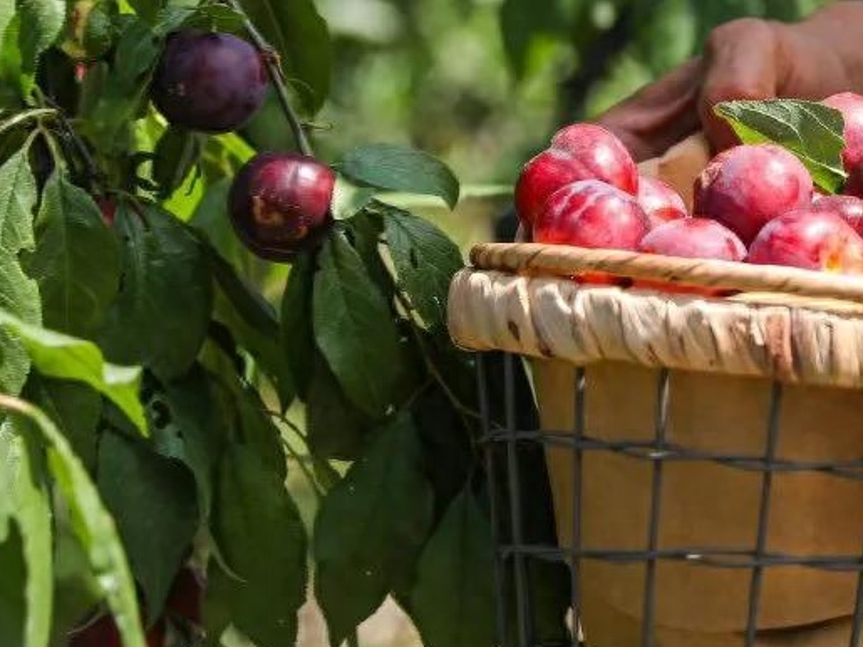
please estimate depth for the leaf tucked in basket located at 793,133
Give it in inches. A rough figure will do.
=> 55 inches.
